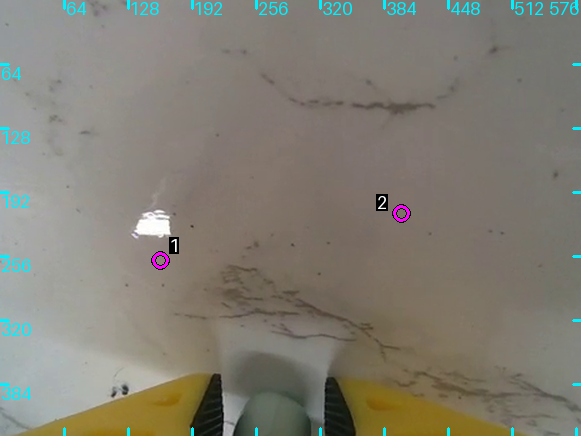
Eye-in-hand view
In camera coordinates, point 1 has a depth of 8.3cm.
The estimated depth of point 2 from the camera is 7.1cm.
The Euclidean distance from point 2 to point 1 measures 4.1cm.
